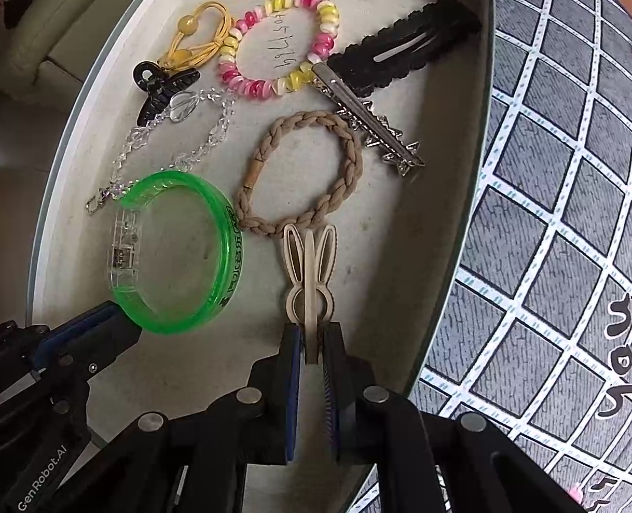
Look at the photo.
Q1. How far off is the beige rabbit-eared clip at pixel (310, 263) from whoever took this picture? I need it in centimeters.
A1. 12.9 cm

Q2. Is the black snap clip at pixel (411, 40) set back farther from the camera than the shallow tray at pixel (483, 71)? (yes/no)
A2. Yes

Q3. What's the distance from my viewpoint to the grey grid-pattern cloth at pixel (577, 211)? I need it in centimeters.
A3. 11.1 cm

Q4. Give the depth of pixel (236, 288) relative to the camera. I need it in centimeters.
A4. 14.0 cm

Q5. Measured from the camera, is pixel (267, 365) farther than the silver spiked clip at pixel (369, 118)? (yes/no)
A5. No

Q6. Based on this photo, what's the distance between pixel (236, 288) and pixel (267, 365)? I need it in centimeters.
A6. 5.2 cm

